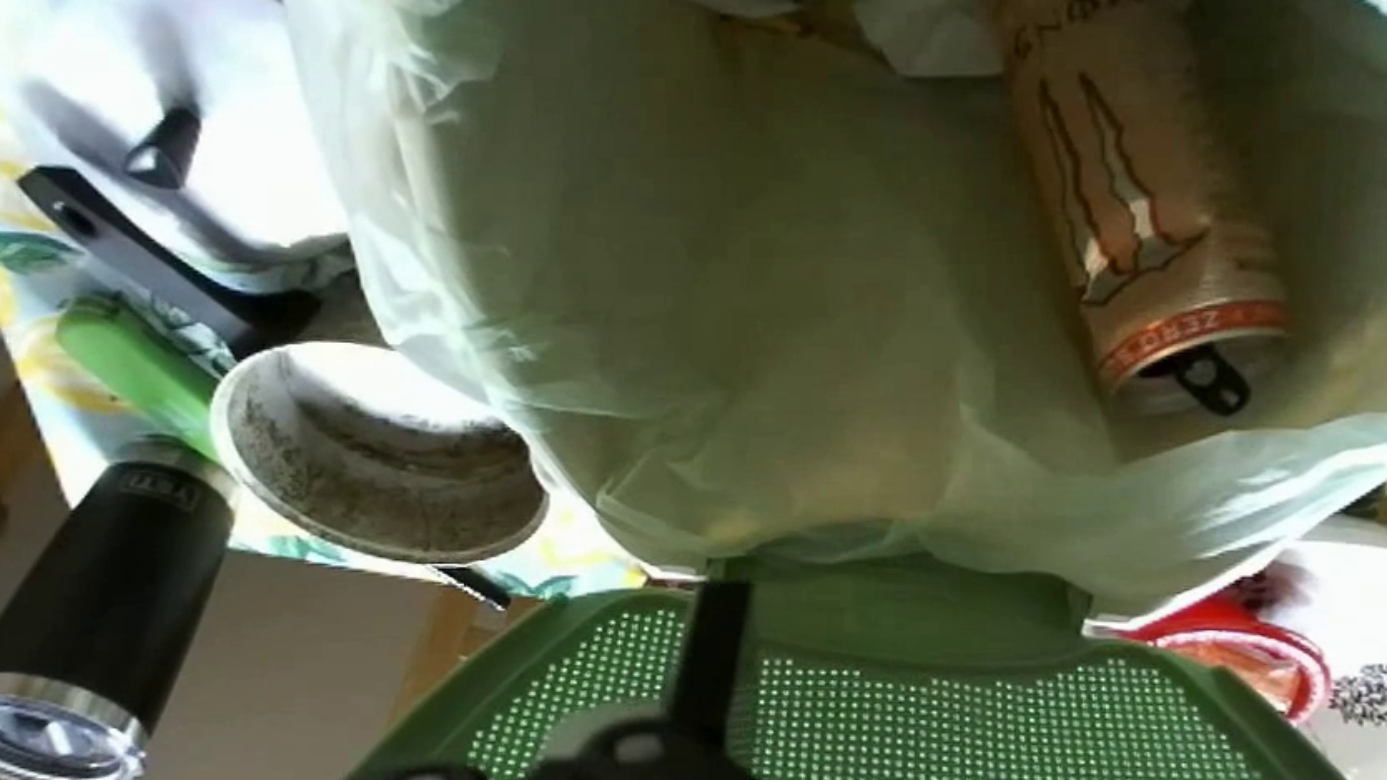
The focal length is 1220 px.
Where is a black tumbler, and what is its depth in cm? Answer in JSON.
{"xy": [90, 616], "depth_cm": 61.5}
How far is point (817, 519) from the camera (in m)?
0.343
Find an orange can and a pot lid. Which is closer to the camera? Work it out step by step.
Orange can: at (1138, 148), depth ≈ 35.8 cm
Pot lid: at (165, 67), depth ≈ 48.2 cm
Compare the depths: 35.8 < 48.2
Closer to the camera: orange can
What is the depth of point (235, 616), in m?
1.597
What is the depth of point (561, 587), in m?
0.783
